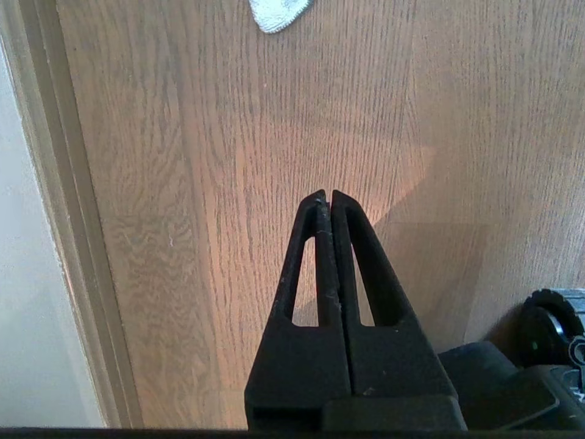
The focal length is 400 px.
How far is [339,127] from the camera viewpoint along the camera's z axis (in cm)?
46.2

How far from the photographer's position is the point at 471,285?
1.789 feet

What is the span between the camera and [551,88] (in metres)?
0.44

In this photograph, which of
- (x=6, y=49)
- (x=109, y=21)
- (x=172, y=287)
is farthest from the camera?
(x=172, y=287)

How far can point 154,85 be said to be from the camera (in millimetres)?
440

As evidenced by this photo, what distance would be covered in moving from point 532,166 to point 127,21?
48.3 centimetres

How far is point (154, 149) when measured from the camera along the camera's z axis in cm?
47.0

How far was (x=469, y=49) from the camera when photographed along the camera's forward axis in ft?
1.40

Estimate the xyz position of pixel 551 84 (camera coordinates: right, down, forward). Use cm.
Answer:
(28.6, -14.9, 43.8)

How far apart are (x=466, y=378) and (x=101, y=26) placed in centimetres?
55.2

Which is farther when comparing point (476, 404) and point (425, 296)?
point (425, 296)

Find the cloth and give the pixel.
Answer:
(276, 15)

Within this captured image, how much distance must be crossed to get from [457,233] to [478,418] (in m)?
0.22

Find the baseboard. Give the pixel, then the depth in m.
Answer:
(69, 214), 0.439 m

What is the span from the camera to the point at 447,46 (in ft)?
1.39

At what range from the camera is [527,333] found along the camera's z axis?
51.3 centimetres

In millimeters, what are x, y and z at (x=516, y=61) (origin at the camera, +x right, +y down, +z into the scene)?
(241, -170, 430)

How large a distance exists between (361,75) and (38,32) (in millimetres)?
325
